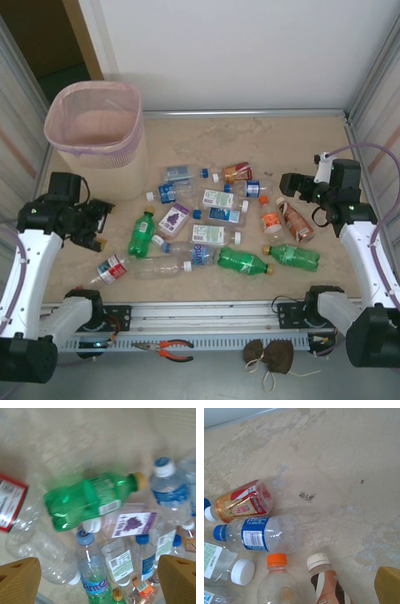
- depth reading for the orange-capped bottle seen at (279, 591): 226 millimetres
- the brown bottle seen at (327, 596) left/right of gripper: right
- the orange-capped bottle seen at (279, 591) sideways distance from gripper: 11 millimetres to the left
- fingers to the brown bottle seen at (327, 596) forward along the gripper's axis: 72 millimetres
